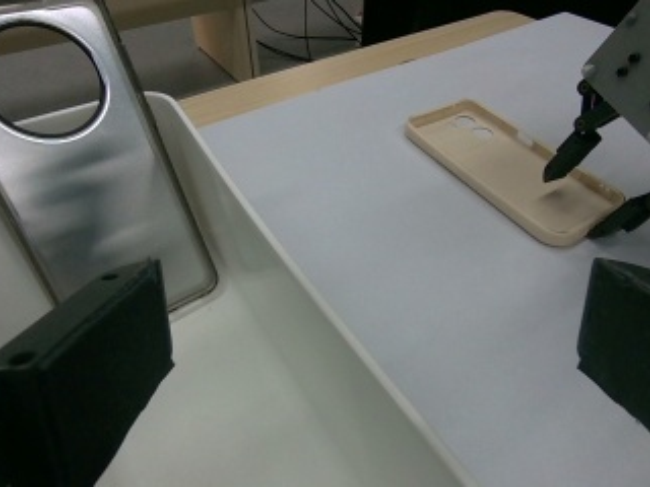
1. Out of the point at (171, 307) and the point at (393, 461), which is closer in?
the point at (393, 461)
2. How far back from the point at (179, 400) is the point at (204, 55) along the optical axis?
~184.9 cm
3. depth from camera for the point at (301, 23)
~223.0 cm
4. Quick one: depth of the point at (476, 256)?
~28.1 cm
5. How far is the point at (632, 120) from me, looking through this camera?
~20.5 cm
